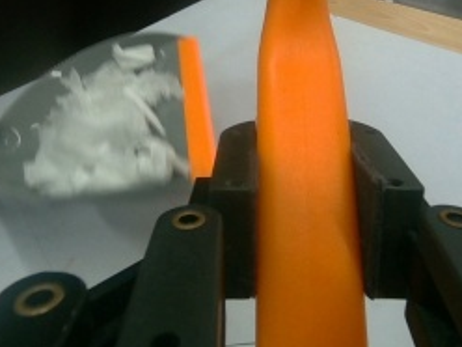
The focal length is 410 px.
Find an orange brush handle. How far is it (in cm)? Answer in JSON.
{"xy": [310, 288], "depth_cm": 7.7}
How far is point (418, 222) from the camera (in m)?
0.074
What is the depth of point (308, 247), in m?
0.080
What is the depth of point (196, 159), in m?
0.230
